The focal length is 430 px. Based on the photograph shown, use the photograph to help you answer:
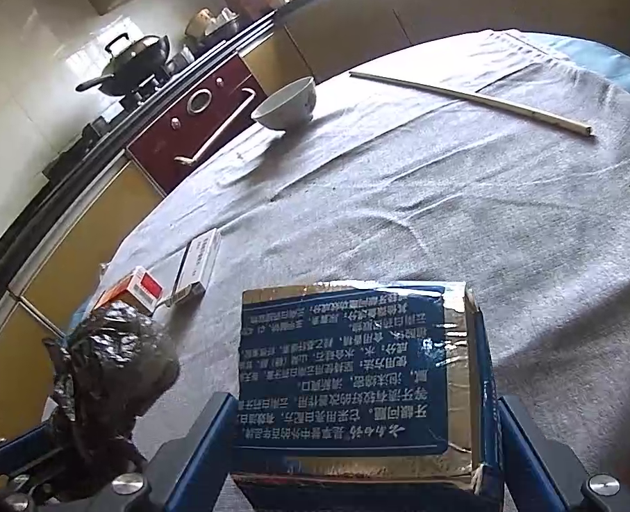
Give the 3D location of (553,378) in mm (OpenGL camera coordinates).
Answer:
(114, -58, -177)

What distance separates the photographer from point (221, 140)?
1158 mm

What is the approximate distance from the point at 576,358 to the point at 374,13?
1.56m

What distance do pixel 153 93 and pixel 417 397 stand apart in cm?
130.3

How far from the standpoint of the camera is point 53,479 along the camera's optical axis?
0.483 feet

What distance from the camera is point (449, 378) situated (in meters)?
0.09

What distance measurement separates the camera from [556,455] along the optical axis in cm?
7.6

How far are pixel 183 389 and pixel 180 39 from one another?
2.00 m

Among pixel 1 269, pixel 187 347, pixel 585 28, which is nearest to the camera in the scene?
pixel 187 347

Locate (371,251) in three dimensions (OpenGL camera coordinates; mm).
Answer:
(44, 3, -335)

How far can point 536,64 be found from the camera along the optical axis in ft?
1.35

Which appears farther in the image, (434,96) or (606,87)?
(434,96)

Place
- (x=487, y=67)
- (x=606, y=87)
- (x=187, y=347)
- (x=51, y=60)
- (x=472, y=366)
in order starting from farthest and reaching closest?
1. (x=51, y=60)
2. (x=487, y=67)
3. (x=187, y=347)
4. (x=606, y=87)
5. (x=472, y=366)

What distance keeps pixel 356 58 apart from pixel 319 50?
0.514 ft

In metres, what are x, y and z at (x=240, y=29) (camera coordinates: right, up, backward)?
(-0.377, 1.083, -1.825)

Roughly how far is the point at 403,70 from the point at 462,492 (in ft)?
2.15

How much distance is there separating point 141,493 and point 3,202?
1.45 m

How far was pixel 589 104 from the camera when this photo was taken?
30.5 cm

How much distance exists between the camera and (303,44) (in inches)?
62.18

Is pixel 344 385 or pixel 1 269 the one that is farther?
pixel 1 269

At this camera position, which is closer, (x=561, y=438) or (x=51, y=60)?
(x=561, y=438)

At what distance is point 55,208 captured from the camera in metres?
0.76

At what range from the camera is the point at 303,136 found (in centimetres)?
62.9
